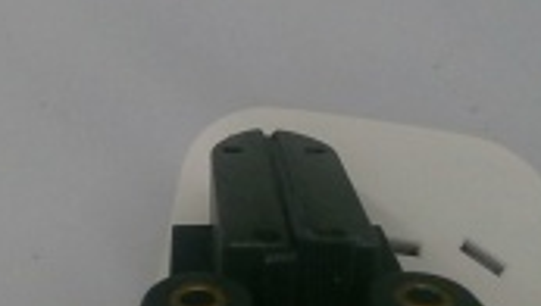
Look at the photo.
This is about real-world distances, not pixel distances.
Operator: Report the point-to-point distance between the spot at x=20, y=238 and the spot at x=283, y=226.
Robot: 0.088 m
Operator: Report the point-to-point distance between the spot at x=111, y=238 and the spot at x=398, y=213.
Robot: 0.062 m
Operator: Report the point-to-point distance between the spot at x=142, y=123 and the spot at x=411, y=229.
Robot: 0.070 m
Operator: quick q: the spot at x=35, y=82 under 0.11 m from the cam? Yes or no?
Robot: no
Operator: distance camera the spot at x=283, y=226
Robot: 0.074 m
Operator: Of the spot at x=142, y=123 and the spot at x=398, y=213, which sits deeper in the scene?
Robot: the spot at x=142, y=123
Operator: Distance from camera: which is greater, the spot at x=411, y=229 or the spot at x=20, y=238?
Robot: the spot at x=20, y=238
